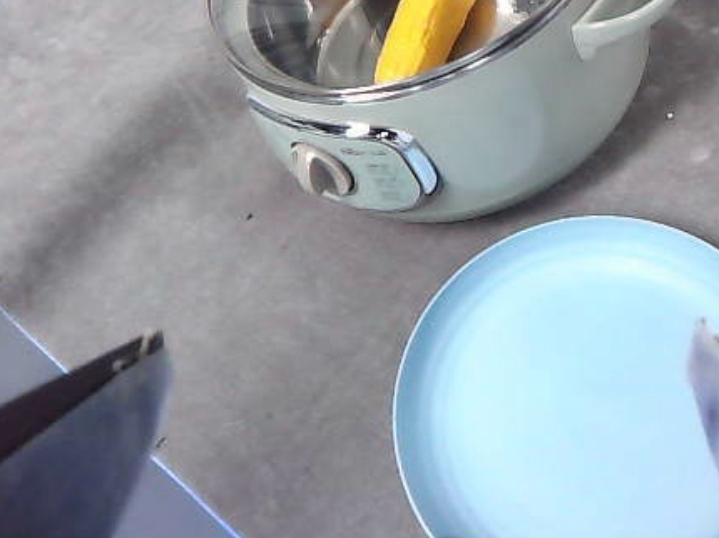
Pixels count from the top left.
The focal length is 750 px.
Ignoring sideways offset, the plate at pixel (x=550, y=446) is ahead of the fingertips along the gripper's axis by 7.6 in.
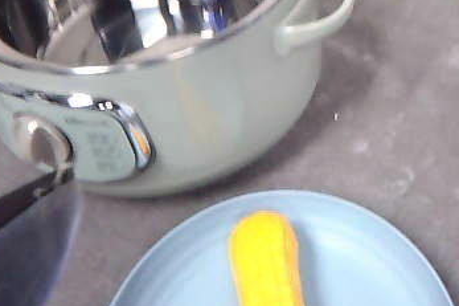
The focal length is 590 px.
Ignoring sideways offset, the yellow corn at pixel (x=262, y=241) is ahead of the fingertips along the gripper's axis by 6.8 in.
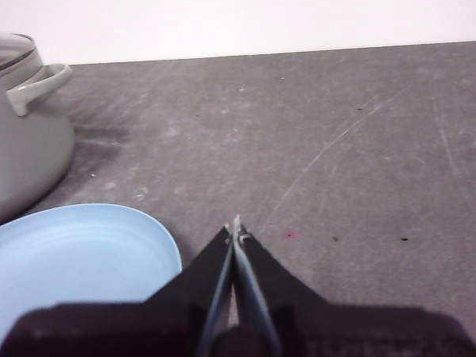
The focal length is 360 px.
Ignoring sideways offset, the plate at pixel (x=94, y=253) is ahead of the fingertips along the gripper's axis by 5.3 in.
